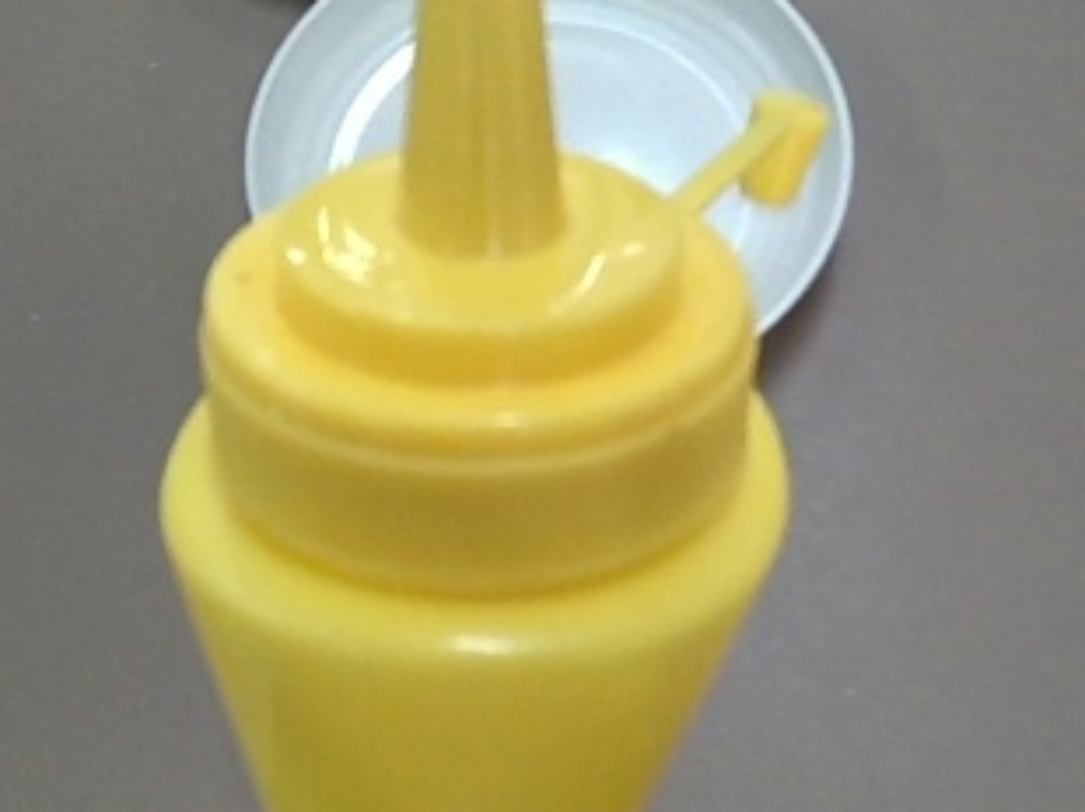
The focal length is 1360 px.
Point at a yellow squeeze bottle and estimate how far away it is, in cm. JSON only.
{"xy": [477, 491], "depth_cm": 7.8}
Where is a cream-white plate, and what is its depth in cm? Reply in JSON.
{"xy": [670, 36], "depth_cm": 48.2}
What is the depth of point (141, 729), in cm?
38.5
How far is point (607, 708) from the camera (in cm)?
8.6
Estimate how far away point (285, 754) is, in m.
0.09
